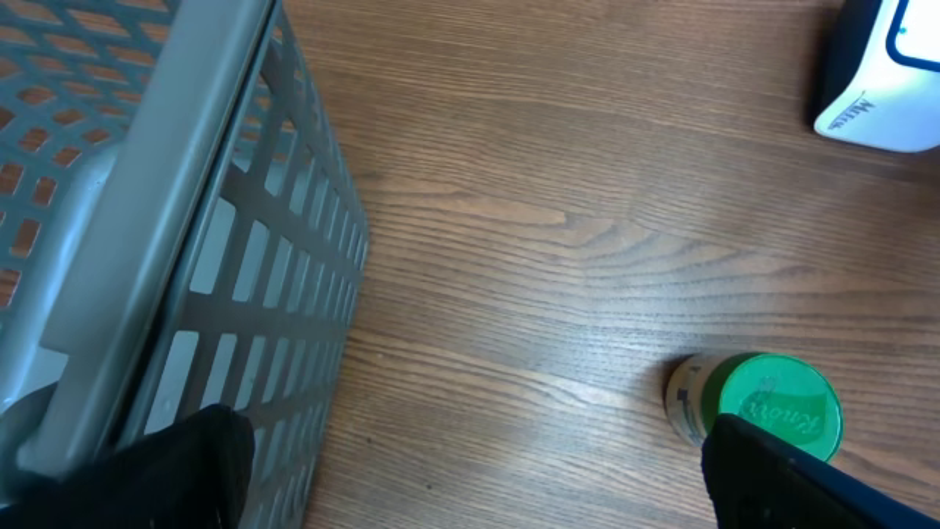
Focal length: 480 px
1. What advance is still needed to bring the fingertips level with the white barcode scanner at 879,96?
0.270 m
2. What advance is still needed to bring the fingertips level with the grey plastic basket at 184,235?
0.021 m
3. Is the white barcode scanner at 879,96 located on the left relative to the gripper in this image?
no
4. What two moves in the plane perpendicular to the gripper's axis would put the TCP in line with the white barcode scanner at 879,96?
right by 0.277 m; up by 0.034 m
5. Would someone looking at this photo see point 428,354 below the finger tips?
no
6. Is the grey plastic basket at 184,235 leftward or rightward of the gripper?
left
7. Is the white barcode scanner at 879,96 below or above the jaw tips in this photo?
above
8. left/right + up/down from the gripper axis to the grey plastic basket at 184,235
left by 0.059 m; up by 0.034 m
